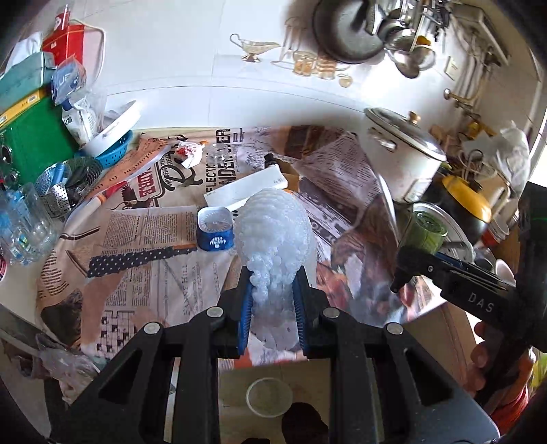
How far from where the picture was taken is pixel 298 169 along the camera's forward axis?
0.533m

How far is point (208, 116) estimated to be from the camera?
51.5 cm

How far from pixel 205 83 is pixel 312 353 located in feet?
1.925

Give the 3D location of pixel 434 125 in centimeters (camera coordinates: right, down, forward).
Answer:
(66.6, -39.4, 62.0)

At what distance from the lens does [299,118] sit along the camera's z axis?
1.865 feet

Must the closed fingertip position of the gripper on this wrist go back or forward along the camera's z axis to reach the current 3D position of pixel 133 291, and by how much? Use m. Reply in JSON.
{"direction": "forward", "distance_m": 0.109}

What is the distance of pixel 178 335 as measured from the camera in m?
0.066

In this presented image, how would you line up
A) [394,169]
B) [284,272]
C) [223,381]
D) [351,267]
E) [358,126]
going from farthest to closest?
[223,381] → [358,126] → [394,169] → [351,267] → [284,272]

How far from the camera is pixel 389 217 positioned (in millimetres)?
392

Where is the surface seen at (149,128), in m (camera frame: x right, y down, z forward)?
(-0.361, -0.265, 0.489)

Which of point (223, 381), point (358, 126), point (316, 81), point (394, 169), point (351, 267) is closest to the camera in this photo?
point (351, 267)

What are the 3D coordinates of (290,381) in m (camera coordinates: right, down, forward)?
(0.073, 0.722, 0.733)

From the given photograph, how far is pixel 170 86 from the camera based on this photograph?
0.423 metres

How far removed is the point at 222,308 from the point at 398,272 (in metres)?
0.180

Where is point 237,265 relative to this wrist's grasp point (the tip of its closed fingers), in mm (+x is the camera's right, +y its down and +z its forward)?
(-55, 34, 180)

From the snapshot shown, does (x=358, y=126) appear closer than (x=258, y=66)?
No

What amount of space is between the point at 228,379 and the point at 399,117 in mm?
1129

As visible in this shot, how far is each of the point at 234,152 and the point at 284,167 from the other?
16.3 cm

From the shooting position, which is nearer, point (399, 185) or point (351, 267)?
point (351, 267)

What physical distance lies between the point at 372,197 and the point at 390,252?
0.408 feet

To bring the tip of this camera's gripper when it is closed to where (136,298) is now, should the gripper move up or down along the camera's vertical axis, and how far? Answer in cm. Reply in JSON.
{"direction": "down", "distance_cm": 7.5}

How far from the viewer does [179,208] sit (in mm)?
364

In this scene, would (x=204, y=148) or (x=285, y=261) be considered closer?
(x=285, y=261)

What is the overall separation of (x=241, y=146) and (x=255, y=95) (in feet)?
0.500

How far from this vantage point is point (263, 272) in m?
0.103

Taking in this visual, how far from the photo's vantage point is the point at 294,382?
2.397 ft

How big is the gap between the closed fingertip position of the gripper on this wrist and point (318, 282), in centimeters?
20.9
